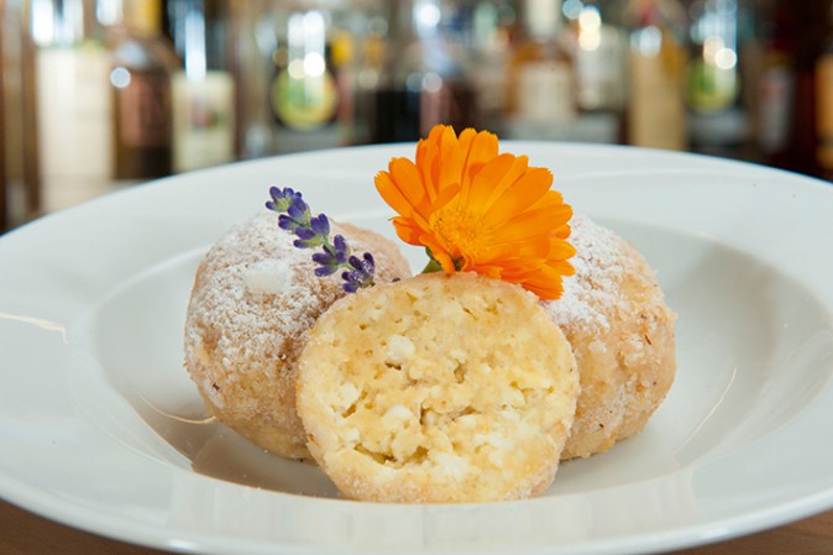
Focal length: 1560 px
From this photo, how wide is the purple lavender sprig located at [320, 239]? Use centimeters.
1.0

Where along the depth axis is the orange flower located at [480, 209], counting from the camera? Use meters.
0.338

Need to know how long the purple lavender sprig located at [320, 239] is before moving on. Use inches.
1.3

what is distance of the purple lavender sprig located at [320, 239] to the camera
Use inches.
14.1

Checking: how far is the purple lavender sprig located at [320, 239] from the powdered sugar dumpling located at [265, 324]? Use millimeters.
25

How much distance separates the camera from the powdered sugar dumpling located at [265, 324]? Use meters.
0.366

